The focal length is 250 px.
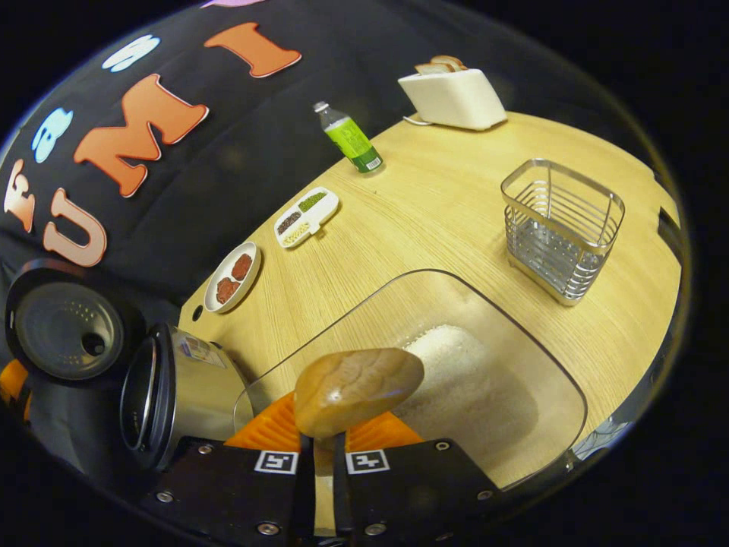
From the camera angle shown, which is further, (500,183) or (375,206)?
(375,206)

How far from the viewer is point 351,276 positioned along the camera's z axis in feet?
1.20

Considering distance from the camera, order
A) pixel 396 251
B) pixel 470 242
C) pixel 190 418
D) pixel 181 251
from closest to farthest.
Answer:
pixel 190 418
pixel 470 242
pixel 396 251
pixel 181 251

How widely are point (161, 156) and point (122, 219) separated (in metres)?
0.25

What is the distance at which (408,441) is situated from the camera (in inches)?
3.16

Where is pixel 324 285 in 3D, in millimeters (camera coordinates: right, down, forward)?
(-63, 21, 388)

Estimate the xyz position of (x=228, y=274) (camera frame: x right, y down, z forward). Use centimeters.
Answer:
(-36.1, 0.2, 58.3)

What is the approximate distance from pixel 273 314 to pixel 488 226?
38.2 centimetres

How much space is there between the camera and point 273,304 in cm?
42.6

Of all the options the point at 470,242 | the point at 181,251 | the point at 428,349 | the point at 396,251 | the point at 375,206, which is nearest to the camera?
the point at 428,349

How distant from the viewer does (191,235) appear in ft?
2.00

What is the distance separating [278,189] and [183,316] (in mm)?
591

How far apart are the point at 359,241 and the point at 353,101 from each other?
1.822 ft

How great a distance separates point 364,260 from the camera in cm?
37.2

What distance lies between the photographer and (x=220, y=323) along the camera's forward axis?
1.619 feet

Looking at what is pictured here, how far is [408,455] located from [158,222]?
0.81 m

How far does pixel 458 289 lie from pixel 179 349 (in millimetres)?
320

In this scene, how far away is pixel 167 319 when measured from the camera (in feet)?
2.33

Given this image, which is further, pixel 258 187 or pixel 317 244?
pixel 258 187

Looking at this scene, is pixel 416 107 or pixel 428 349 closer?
pixel 428 349

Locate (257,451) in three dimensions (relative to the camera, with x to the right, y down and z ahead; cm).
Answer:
(-3.5, 7.5, 6.0)

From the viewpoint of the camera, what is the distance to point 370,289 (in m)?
0.33

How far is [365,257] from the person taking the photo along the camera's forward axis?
376 mm
